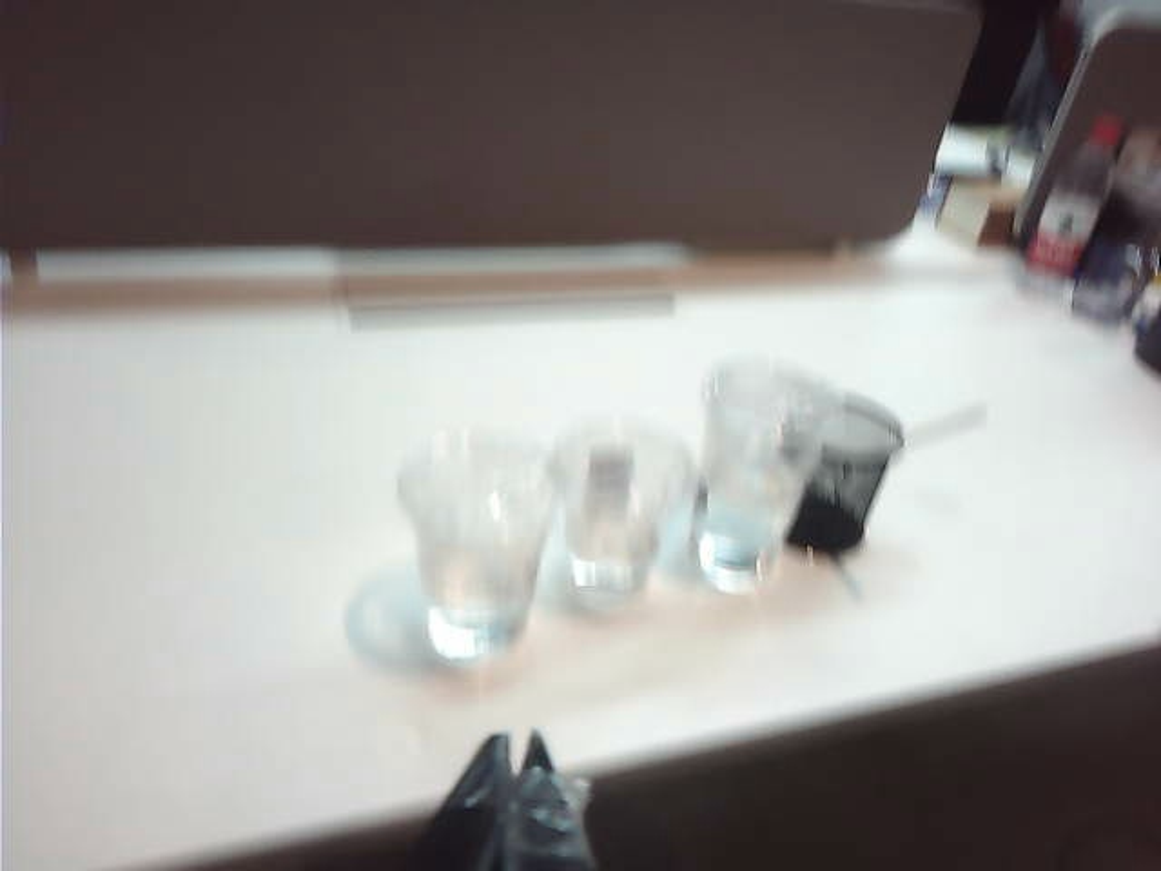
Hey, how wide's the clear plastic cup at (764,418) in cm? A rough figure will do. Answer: Approximately 7 centimetres.
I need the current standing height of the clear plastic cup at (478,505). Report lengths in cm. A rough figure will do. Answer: Approximately 13 centimetres.
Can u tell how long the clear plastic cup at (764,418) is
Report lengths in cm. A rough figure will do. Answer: Approximately 16 centimetres.
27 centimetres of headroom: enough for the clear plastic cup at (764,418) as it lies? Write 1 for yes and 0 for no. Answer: 1
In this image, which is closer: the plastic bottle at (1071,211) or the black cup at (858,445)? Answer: The black cup.
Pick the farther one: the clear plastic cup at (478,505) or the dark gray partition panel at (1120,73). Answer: The dark gray partition panel.
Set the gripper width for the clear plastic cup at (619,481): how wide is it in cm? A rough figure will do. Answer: Approximately 7 centimetres.
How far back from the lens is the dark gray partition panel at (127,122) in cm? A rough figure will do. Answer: Approximately 81 centimetres.
